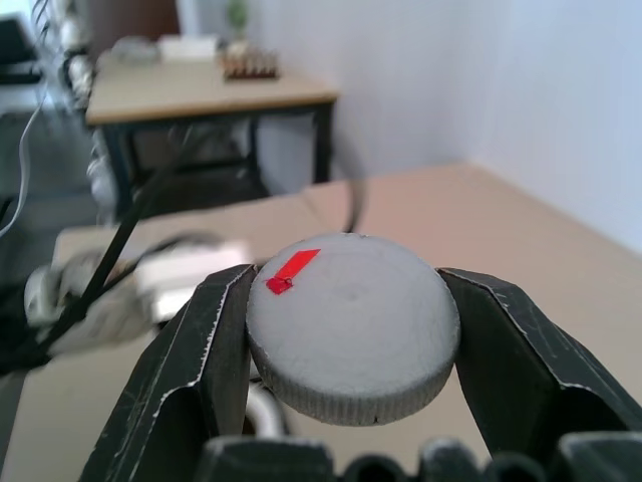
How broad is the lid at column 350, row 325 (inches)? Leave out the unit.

1.8

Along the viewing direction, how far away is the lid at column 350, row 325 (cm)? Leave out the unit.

8.4

